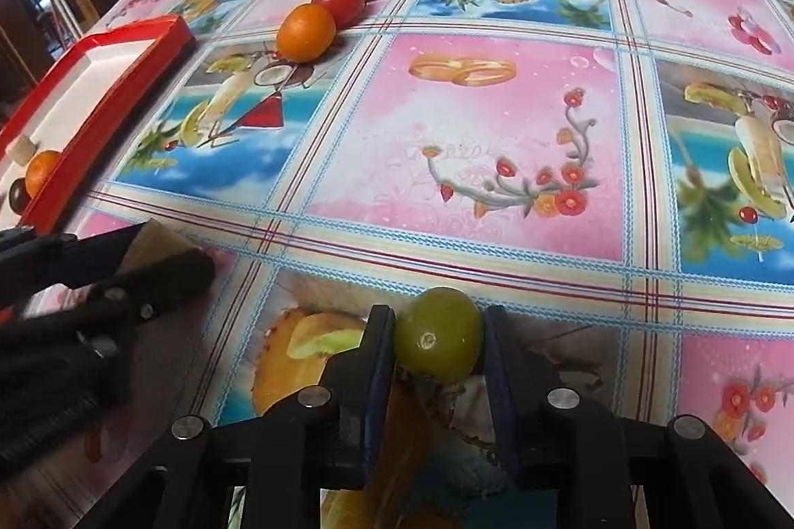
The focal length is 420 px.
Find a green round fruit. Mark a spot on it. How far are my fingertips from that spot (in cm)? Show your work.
Where the fingertips would meet: pixel (436, 324), depth ~ 12.9 cm
Green round fruit: pixel (439, 344), depth ~ 10.3 cm
Ahead = object depth - fingertip depth = 10.3 - 12.9 = -2.6 cm
Right of the fingertips ~ 0.0 cm
Down from the fingertips ~ -0.2 cm
Distance = sqrt(ahead**2 + right**2 + down**2) = sqrt((-2.6)**2 + 0.0**2 + (-0.2)**2) = 2.6 cm
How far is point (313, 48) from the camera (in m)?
0.207
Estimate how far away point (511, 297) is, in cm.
13.2
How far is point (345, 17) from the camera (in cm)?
22.8
